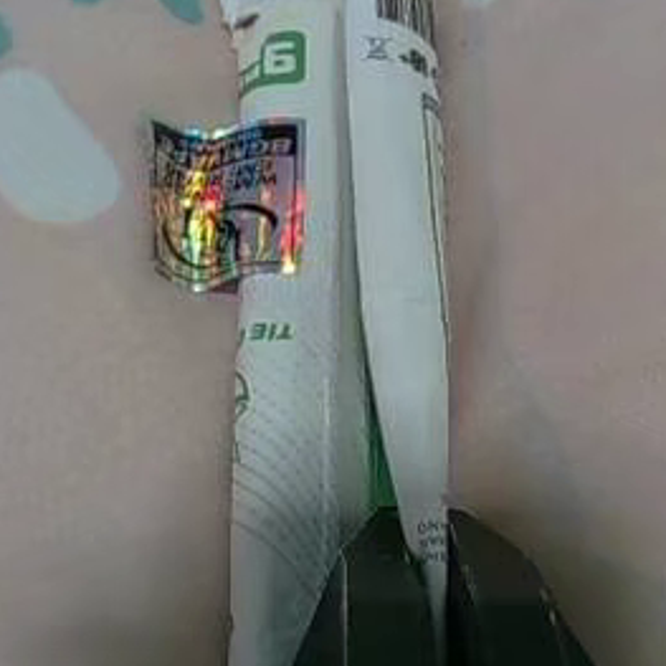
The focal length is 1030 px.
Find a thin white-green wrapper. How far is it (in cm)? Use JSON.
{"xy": [300, 487], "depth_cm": 10.2}
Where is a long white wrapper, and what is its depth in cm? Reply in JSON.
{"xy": [396, 132], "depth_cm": 11.4}
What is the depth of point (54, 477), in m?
0.109
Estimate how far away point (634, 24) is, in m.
0.130
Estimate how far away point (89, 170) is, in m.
0.126
